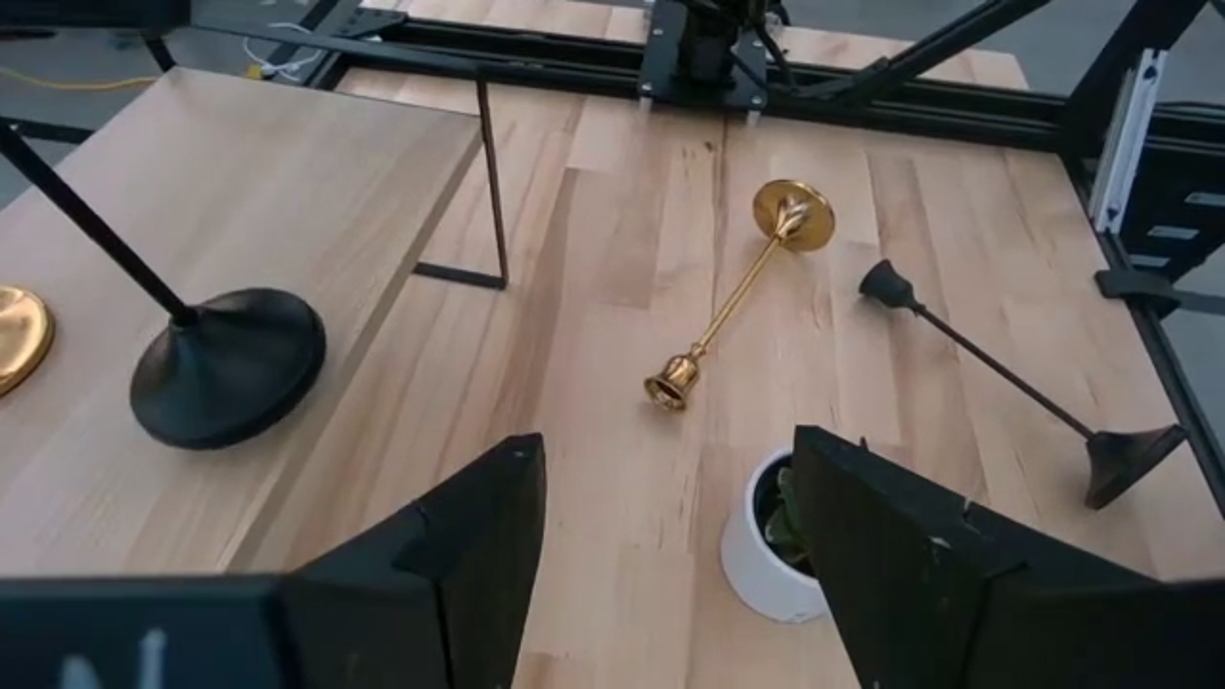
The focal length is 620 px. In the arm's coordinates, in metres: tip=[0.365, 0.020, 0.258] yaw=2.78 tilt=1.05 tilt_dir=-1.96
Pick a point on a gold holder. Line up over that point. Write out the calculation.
Gold holder: pixel (27, 326)
Spot straight below the gripper: below the image
Offset right in the image ≈ -0.244 m
Offset up in the image ≈ 0.109 m
Image right, in the arm's axes = (cos(yaw), sin(yaw)) = (cos(2.78), sin(2.78)) = (-0.935, 0.354)
Image up, in the arm's axes = (-sin(yaw), cos(yaw)) = (-0.354, -0.935)
Move = offset right × image right + offset up × image up = -0.244 × (-0.935, 0.354) + 0.109 × (-0.354, -0.935) = (0.190, -0.188) m
Goal = tip + move = (0.365, 0.020) + (0.190, -0.188) = (0.555, -0.168) m
Distance to move = √(0.190² + (-0.188)²) = 0.267 m
Lined up already (within 0.02 m)? 0.267 ≥ 0.02, so no
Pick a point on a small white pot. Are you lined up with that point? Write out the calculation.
Small white pot: pixel (776, 590)
Spot straight below the gripper: below the image
Offset right in the image ≈ 0.078 m
Offset up in the image ≈ 0.051 m
Image right, in the arm's axes = (cos(yaw), sin(yaw)) = (cos(2.78), sin(2.78)) = (-0.935, 0.354)
Image up, in the arm's axes = (-sin(yaw), cos(yaw)) = (-0.354, -0.935)
Move = offset right × image right + offset up × image up = 0.078 × (-0.935, 0.354) + 0.051 × (-0.354, -0.935) = (-0.091, -0.020) m
Goal = tip + move = (0.365, 0.020) + (-0.091, -0.020) = (0.274, 0.000) m
Distance to move = √((-0.091)² + (-0.020)²) = 0.093 m
Lined up (within 0.02 m)? 0.093 ≥ 0.02, so no
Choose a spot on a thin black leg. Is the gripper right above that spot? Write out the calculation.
Thin black leg: pixel (462, 276)
Spot straight below the gripper: below the image
Offset right in the image ≈ -0.120 m
Offset up in the image ≈ 0.290 m
Image right, in the arm's axes = (cos(yaw), sin(yaw)) = (cos(2.78), sin(2.78)) = (-0.935, 0.354)
Image up, in the arm's axes = (-sin(yaw), cos(yaw)) = (-0.354, -0.935)
Move = offset right × image right + offset up × image up = -0.120 × (-0.935, 0.354) + 0.290 × (-0.354, -0.935) = (0.010, -0.314) m
Goal = tip + move = (0.365, 0.020) + (0.010, -0.314) = (0.375, -0.294) m
Distance to move = √(0.010² + (-0.314)²) = 0.314 m
Lined up (within 0.02 m)? 0.314 ≥ 0.02, so no
